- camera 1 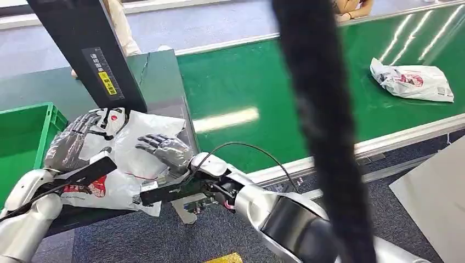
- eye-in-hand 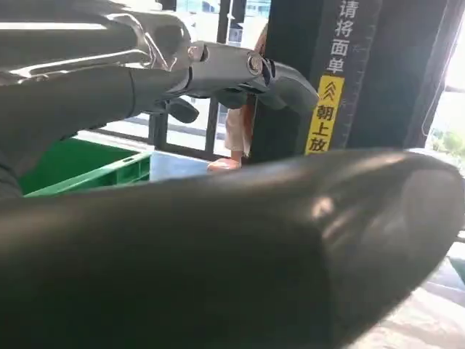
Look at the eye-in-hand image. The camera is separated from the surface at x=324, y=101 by 29 cm.
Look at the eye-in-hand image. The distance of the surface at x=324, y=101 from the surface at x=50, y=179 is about 41 cm.
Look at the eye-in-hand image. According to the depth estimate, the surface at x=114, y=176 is 37 cm from the camera.
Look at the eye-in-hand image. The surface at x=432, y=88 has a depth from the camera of 27 cm.
